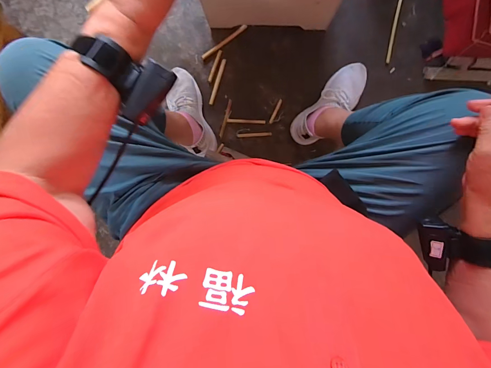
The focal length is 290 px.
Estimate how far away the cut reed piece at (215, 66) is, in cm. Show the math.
Endpoints: (221, 50), (208, 82)
Actual size ≈ 10.0 cm
Size in the image = sqrt((221 - 208)^2 + (82 - 50)^2) = 35 px
Distance = focal length * actual size / size in the image = 290 * 10.0 / 35 = 82.9 cm
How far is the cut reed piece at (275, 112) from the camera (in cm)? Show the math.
Endpoints: (281, 99), (269, 124)
Actual size ≈ 8.1 cm
Size in the image = sqrt((281 - 269)^2 + (124 - 99)^2) = 28 px
Distance = focal length * actual size / size in the image = 290 * 8.1 / 28 = 83.9 cm
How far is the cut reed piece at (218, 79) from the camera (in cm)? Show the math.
Endpoints: (224, 58), (210, 105)
Actual size ≈ 14.0 cm
Size in the image = sqrt((224 - 210)^2 + (105 - 58)^2) = 49 px
Distance = focal length * actual size / size in the image = 290 * 14.0 / 49 = 82.9 cm
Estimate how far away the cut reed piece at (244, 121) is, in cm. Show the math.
Endpoints: (226, 120), (265, 122)
Actual size ≈ 11.4 cm
Size in the image = sqrt((265 - 226)^2 + (122 - 120)^2) = 39 px
Distance = focal length * actual size / size in the image = 290 * 11.4 / 39 = 84.8 cm
